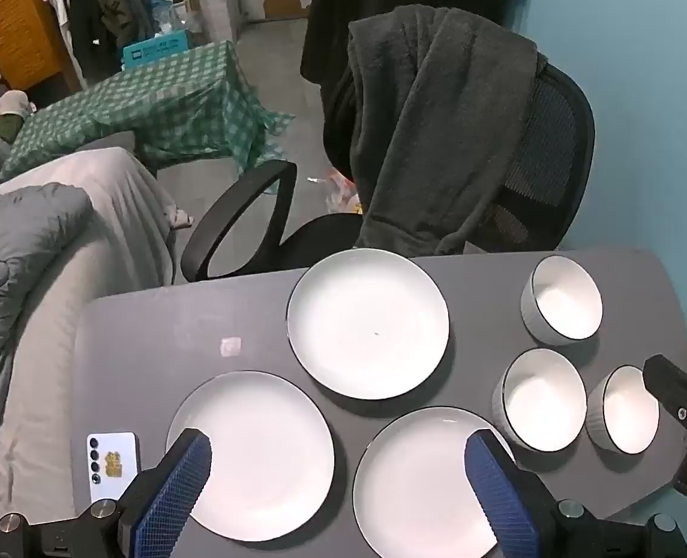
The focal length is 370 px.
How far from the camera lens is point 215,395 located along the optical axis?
0.34 meters

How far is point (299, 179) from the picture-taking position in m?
1.40

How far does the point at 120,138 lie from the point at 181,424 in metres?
1.31

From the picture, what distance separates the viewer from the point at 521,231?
1.878 feet

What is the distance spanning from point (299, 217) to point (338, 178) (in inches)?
8.00

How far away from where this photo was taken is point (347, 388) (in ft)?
1.16

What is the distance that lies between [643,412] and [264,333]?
478 millimetres

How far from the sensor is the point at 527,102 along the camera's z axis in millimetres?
433

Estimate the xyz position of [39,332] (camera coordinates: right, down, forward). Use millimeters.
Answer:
(-694, 94, 625)

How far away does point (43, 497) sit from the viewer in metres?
0.46

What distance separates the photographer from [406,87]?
0.50m

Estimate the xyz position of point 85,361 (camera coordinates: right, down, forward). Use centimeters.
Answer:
(-32.1, 9.0, 36.7)

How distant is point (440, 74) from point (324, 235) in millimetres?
377

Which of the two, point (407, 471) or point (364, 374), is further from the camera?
point (364, 374)

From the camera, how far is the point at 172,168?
56.63 inches

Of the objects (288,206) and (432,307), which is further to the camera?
(288,206)

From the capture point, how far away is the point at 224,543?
282 millimetres

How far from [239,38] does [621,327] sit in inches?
106.44

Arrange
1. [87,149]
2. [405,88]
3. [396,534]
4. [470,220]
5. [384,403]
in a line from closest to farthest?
[396,534] → [384,403] → [405,88] → [470,220] → [87,149]

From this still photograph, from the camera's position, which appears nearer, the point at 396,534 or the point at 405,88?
the point at 396,534

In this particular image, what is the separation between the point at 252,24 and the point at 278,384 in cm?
287.1

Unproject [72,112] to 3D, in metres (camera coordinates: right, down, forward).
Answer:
(-1.175, -0.794, 1.184)

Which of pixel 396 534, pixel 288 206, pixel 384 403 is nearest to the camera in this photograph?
pixel 396 534
